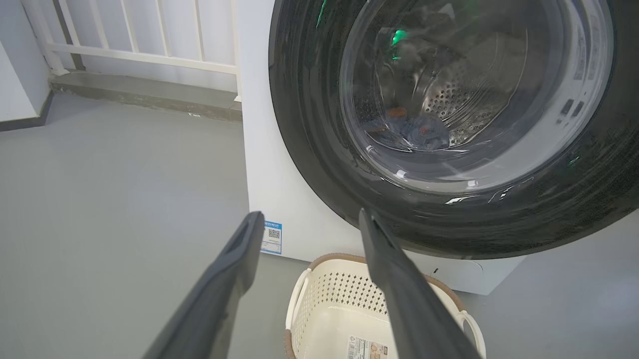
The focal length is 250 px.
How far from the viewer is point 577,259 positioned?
26.96 inches

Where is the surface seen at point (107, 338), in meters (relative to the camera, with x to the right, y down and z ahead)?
(-0.380, 0.298, 0.416)

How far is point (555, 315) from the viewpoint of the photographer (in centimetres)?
53.1

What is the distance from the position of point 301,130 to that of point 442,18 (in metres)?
0.232

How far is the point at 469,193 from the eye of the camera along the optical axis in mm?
378

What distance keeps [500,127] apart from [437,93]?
0.111 metres

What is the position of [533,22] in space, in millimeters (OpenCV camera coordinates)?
(255, -180, 271)

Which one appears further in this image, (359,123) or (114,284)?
(114,284)

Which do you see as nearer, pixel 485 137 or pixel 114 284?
pixel 485 137

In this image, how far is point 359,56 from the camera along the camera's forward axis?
0.336 m

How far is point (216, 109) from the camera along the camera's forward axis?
1036 mm

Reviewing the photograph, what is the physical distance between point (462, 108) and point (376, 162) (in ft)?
0.495

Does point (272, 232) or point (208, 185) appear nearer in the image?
point (272, 232)

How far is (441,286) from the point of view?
0.419m

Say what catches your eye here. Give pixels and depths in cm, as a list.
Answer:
- perforated steel drum [449, 97]: 35.8 cm

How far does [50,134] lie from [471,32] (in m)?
1.360

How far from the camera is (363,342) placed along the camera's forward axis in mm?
462

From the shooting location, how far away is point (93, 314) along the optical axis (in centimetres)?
44.3
